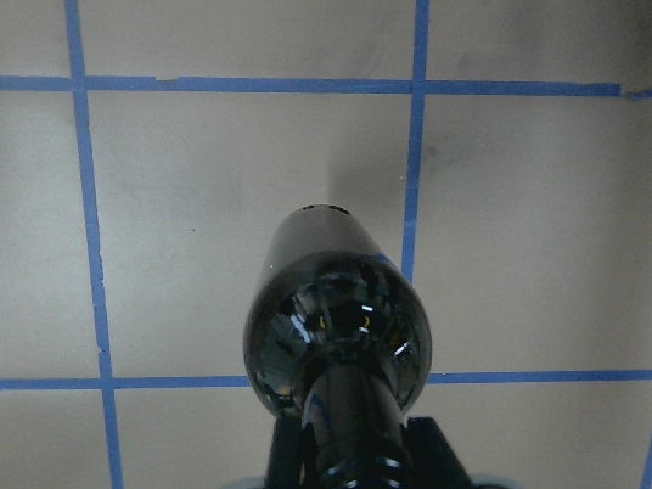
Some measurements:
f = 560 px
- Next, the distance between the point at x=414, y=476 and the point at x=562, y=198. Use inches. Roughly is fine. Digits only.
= 15
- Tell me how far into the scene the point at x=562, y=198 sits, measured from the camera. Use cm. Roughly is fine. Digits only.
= 44
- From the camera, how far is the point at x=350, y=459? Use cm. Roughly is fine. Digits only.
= 13
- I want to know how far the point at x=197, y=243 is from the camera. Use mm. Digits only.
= 435
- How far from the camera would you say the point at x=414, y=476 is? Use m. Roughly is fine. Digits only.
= 0.12
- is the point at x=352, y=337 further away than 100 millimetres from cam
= Yep
